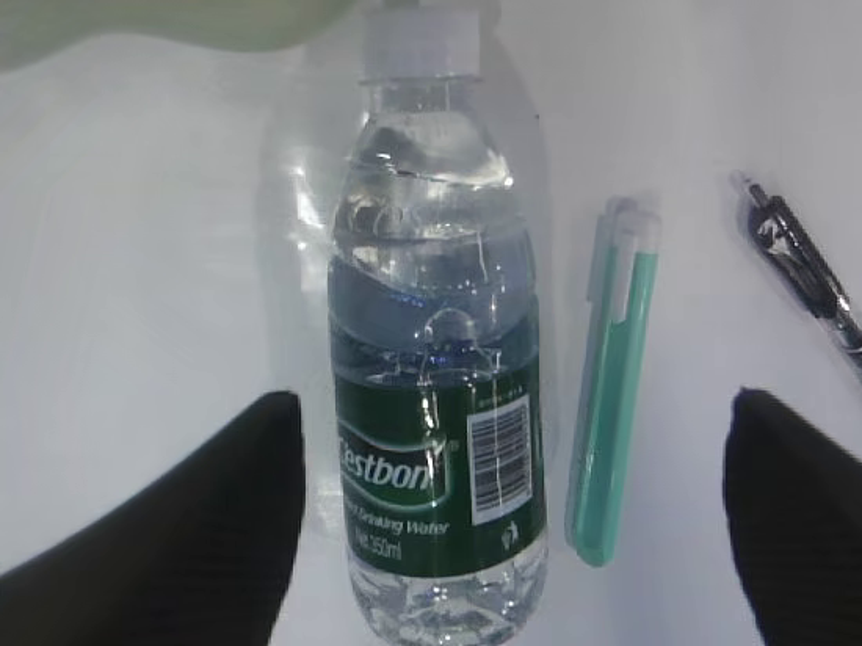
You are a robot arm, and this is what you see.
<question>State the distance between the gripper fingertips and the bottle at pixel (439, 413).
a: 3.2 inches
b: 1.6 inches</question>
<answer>a</answer>
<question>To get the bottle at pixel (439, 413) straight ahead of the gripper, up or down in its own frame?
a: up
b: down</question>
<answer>b</answer>
